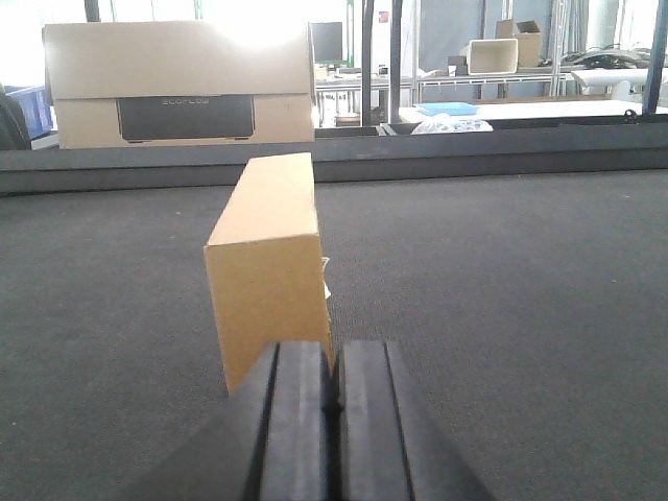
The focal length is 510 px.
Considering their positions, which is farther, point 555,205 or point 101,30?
point 101,30

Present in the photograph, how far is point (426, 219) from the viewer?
2.426 ft

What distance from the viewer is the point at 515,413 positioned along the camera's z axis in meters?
0.343

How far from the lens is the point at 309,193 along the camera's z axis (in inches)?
12.57

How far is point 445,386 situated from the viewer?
1.220 feet

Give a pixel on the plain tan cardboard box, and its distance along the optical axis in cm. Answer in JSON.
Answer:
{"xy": [269, 266], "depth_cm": 24.5}

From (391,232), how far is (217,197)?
342mm

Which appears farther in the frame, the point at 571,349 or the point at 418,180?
the point at 418,180

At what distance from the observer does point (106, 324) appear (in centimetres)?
48.3

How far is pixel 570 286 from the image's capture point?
0.518 m

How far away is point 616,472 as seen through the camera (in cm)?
29.2

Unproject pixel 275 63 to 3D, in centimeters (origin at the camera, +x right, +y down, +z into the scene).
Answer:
(-8.9, -30.1, 93.6)

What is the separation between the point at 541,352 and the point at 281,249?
0.268m

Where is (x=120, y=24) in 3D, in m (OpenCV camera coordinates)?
(-0.372, -0.374, 0.947)

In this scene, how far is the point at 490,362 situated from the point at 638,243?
344 mm

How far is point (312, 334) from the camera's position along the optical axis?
0.260 meters

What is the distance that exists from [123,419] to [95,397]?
0.128ft
